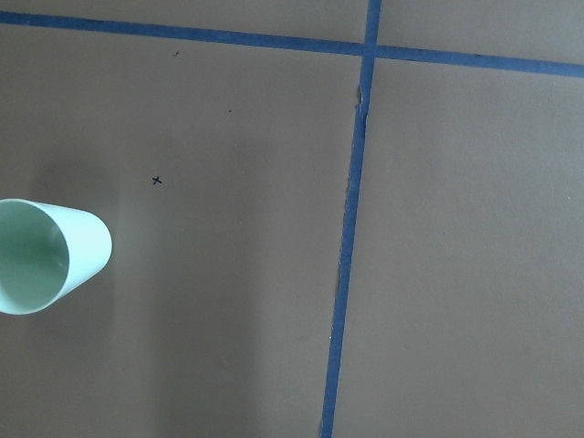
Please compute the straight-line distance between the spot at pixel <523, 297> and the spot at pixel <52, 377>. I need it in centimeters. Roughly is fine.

Approx. 41 centimetres.

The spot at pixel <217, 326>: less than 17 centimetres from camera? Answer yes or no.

No.

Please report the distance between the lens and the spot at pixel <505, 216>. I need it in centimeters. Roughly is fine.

Approx. 35 centimetres.

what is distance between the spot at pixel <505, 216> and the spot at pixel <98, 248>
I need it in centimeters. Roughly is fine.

Approx. 33 centimetres.

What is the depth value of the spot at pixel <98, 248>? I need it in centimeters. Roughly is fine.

Approx. 33 centimetres.

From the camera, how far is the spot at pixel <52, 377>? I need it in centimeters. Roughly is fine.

Approx. 36 centimetres.

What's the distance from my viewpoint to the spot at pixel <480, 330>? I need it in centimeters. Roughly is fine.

Approx. 35 centimetres.

